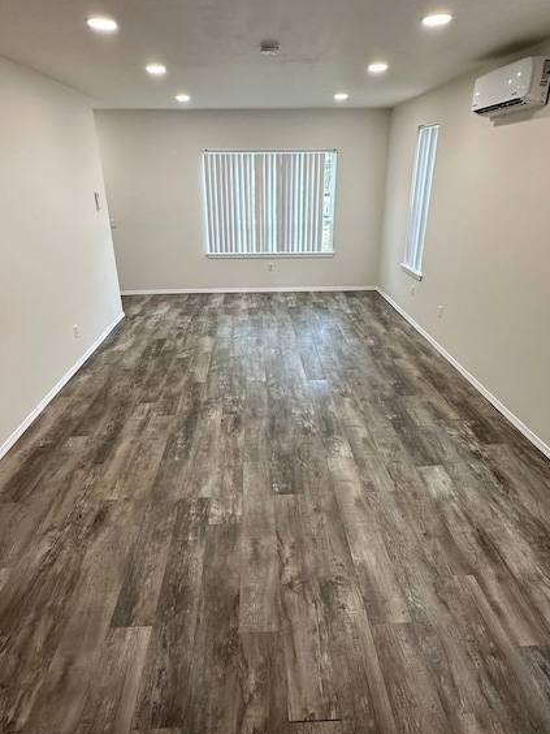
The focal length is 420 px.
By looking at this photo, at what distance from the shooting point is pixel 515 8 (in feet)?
6.33

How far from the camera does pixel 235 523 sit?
7.04 ft

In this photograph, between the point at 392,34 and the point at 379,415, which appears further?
the point at 379,415

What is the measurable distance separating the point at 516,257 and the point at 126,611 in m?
3.00

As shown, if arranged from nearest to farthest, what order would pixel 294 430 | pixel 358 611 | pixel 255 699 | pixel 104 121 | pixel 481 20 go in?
1. pixel 255 699
2. pixel 358 611
3. pixel 481 20
4. pixel 294 430
5. pixel 104 121

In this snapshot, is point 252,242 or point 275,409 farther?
point 252,242

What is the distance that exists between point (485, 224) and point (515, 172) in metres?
0.47

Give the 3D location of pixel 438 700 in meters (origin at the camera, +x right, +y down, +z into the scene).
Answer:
(0.53, 1.09, 1.44)

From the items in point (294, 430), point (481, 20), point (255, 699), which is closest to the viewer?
point (255, 699)

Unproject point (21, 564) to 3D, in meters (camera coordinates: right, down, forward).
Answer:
(-1.15, 0.88, 1.93)

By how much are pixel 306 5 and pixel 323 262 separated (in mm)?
4291

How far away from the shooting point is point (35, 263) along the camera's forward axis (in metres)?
3.08

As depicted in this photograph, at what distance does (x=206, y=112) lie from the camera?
17.3 feet

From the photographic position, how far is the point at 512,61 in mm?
2691

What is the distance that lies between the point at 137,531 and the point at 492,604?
1602 millimetres

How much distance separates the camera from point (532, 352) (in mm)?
2706

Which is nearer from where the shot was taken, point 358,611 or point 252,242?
point 358,611

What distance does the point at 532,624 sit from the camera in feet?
5.50

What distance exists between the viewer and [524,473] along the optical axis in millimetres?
2493

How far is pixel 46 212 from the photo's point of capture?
3236mm

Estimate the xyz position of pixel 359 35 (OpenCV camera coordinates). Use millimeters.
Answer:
(477, -1885, 2302)

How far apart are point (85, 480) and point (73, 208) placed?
258cm

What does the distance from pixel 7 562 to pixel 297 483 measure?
144 cm
